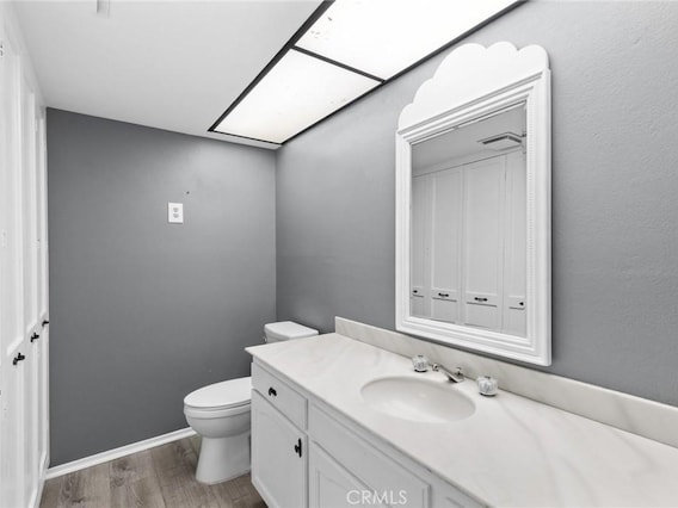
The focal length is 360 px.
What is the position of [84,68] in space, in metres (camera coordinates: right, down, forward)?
(-1.22, -0.89, 1.77)

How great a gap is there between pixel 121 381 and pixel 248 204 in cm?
151

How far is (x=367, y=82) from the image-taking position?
1.81 meters

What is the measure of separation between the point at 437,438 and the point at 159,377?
225cm

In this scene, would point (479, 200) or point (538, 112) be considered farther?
point (479, 200)

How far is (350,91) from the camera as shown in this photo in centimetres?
191

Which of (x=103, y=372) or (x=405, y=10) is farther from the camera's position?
(x=103, y=372)

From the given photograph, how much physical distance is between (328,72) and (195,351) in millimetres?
2108

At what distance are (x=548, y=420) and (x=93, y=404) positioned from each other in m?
2.59

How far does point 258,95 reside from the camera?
6.69ft

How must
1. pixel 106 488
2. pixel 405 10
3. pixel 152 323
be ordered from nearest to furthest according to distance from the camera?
pixel 405 10
pixel 106 488
pixel 152 323

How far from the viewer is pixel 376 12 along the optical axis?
4.32ft

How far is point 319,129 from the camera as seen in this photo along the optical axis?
2.38m

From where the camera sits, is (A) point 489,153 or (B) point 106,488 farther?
(B) point 106,488

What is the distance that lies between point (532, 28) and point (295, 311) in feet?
7.11

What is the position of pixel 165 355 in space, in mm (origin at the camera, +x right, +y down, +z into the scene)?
(-1219, 720, 2571)

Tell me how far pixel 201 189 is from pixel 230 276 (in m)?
0.69

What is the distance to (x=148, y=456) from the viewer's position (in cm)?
241

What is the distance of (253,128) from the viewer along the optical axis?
250cm

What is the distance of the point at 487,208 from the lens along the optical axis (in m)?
1.32

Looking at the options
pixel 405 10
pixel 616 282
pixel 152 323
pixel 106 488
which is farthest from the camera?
pixel 152 323

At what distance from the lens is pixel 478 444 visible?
903 millimetres

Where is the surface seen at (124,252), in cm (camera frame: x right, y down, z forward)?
(-143, -1, 245)
